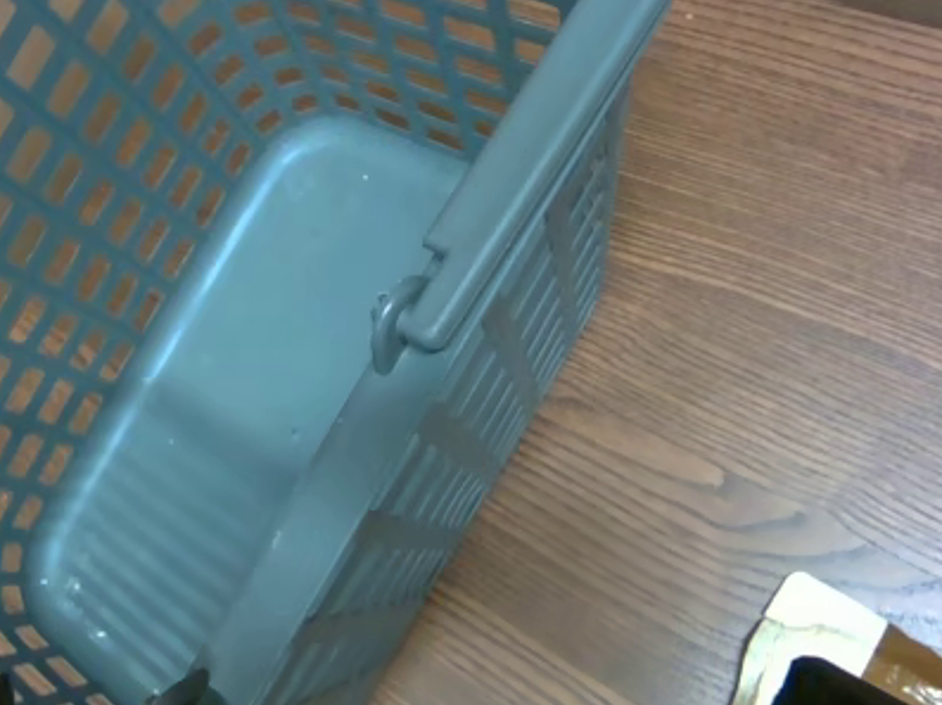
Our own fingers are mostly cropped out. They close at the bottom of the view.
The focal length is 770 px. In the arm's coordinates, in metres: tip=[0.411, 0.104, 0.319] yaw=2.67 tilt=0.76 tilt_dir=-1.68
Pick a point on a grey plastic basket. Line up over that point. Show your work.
Grey plastic basket: pixel (323, 475)
Going straight down, the gripper lands at: (565, 636)
Gap right in the picture ~ -0.026 m
Gap up in the picture ~ 0.037 m
Picture right, in the arm's axes = (cos(yaw), sin(yaw)) = (cos(2.67), sin(2.67)) = (-0.891, 0.454)
Picture up, in the arm's axes = (-sin(yaw), cos(yaw)) = (-0.454, -0.891)
Move = gap right * picture right + gap up * picture up = -0.026 * (-0.891, 0.454) + 0.037 * (-0.454, -0.891) = (0.006, -0.045) m
Target = tip + move = (0.411, 0.104) + (0.006, -0.045) = (0.417, 0.059) m
Length of the move = sqrt(0.006**2 + (-0.045)**2) = 0.045 m
Lined up before the move (within 0.02 m)? 0.045 >= 0.02, so no
